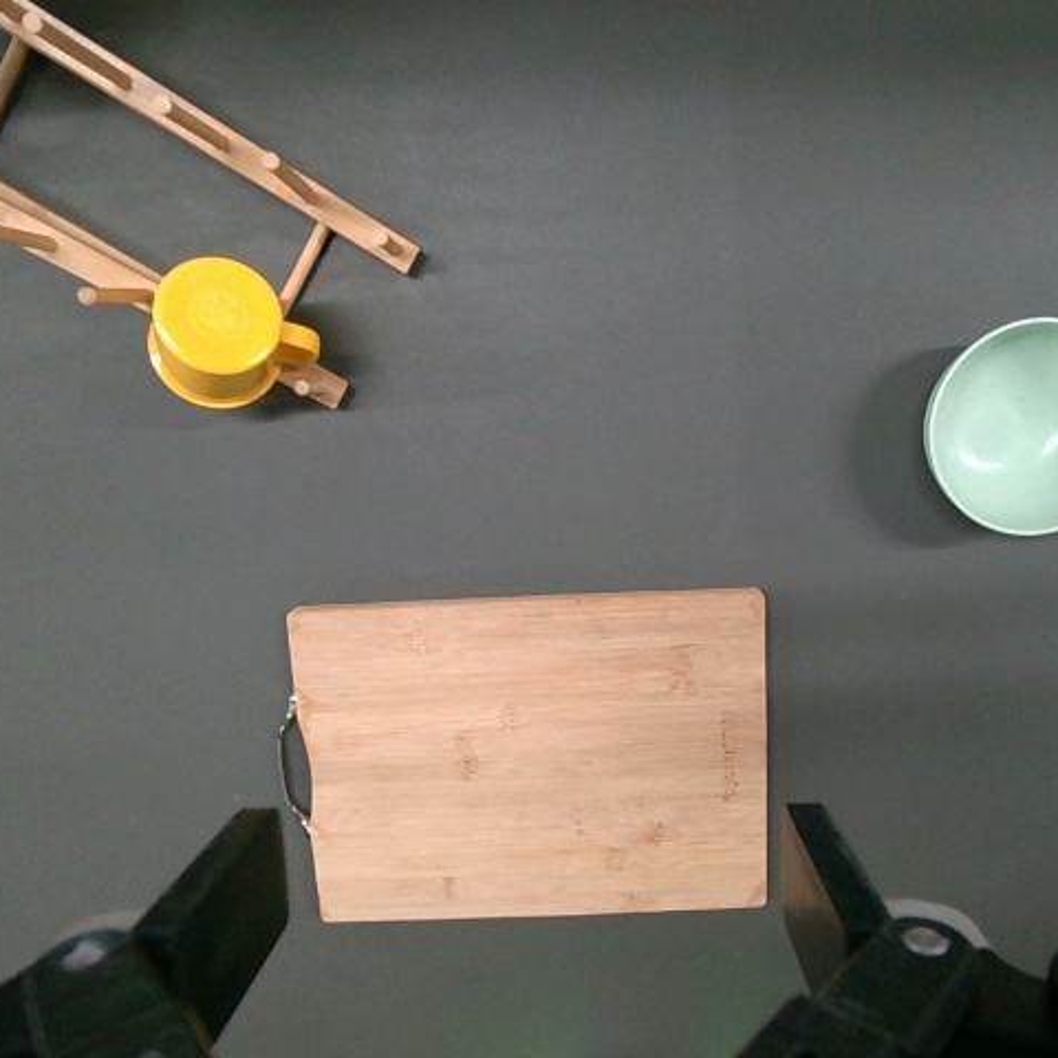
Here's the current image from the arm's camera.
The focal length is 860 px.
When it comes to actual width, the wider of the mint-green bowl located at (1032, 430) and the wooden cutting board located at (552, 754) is the wooden cutting board.
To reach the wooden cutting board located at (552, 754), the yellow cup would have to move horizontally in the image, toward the right.
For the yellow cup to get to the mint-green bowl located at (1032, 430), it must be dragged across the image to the right.
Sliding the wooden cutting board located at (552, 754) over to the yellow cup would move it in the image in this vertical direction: up.
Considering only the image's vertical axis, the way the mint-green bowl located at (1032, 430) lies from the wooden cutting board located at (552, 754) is up.
